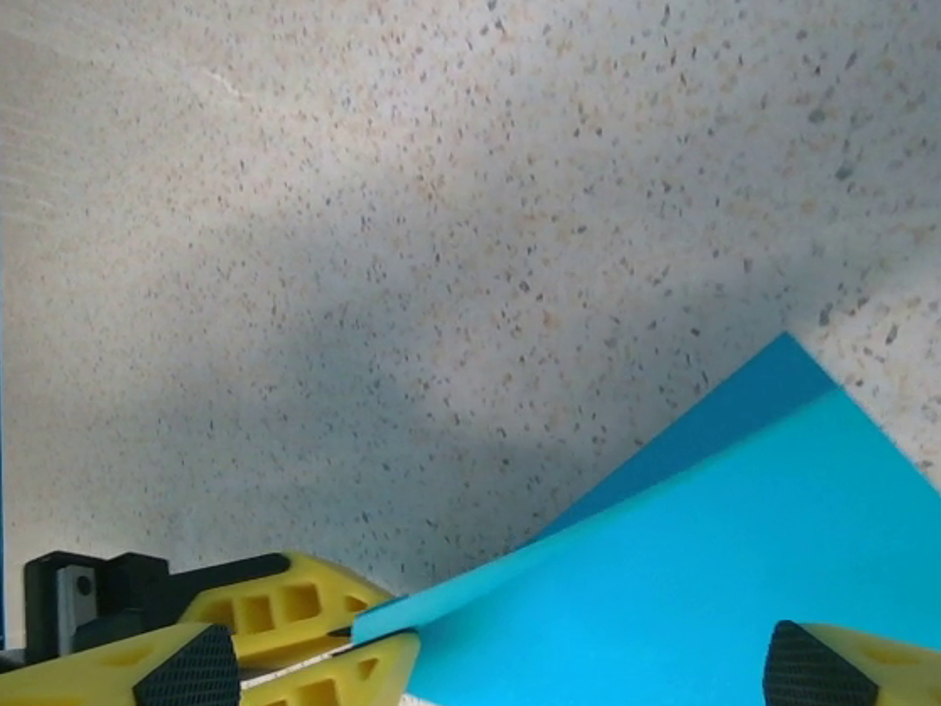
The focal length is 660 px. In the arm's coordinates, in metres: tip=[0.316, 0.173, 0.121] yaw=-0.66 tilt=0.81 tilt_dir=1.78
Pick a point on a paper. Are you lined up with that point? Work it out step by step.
Paper: at (742, 573)
Where the gripper would land, going straight down: (742, 548)
Error right in the image ≈ -0.001 m
Error up in the image ≈ -0.007 m
Image right, in the arm's axes = (cos(yaw), sin(yaw)) = (cos(-0.66), sin(-0.66)) = (0.790, -0.613)
Image up, in the arm's axes = (-sin(yaw), cos(yaw)) = (0.613, 0.790)
Move = error right × image right + error up × image up = -0.001 × (0.790, -0.613) + (-0.007) × (0.613, 0.790) = (-0.005, -0.005) m
Goal = tip + move = (0.316, 0.173) + (-0.005, -0.005) = (0.311, 0.168) m
Distance to move = √((-0.005)² + (-0.005)²) = 0.007 m
Lined up (within 0.02 m)? 0.007 < 0.02, so yes
